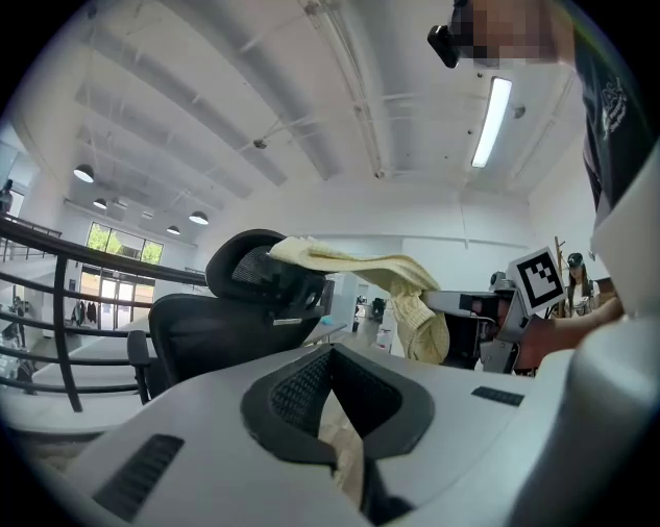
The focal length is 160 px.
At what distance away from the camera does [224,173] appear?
326.8cm

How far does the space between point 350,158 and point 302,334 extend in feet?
10.519

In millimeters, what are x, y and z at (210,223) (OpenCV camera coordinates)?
(-4567, -1544, 5061)

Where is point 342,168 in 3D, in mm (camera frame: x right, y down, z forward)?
(260, -1988, 2978)

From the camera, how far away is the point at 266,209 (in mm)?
3859

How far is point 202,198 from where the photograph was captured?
3.928 metres

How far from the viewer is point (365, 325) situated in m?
3.755

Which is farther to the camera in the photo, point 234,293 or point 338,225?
point 338,225

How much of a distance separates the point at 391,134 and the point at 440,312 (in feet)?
9.129

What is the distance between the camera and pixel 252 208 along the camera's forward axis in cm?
408.5

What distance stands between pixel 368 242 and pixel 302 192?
1947mm

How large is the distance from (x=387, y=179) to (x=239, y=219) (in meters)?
4.130

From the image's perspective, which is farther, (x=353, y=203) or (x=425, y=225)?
(x=353, y=203)

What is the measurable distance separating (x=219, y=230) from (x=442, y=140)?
625.6cm

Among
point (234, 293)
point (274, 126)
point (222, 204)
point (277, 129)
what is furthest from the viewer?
point (222, 204)

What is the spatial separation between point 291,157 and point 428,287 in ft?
11.800

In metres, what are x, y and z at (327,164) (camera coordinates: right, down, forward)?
(-0.042, -2.055, 2.929)

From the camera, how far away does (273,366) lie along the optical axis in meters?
0.073

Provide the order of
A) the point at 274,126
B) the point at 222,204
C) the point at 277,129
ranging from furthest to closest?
the point at 222,204 → the point at 274,126 → the point at 277,129

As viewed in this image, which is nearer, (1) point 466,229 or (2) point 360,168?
(1) point 466,229

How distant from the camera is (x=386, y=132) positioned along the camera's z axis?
73.47 inches

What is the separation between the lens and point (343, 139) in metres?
2.282

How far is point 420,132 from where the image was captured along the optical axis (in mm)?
1747
